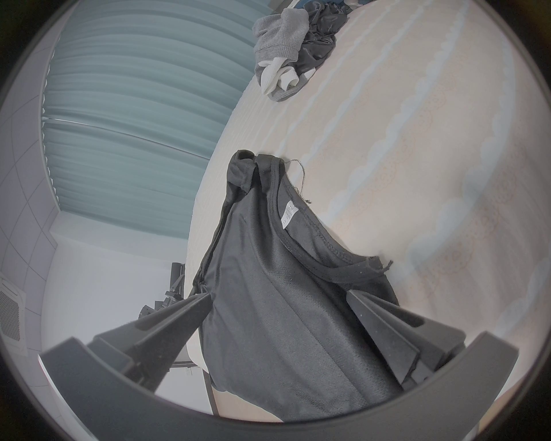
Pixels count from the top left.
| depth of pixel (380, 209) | 10 cm. |
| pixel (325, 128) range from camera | 16 cm. |
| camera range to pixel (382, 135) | 10 cm. |
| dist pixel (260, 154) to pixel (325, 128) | 9 cm. |
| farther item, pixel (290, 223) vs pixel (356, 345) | Pixel (290, 223). |
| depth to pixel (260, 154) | 20 cm. |
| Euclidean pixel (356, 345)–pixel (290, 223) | 13 cm. |
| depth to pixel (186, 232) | 234 cm. |
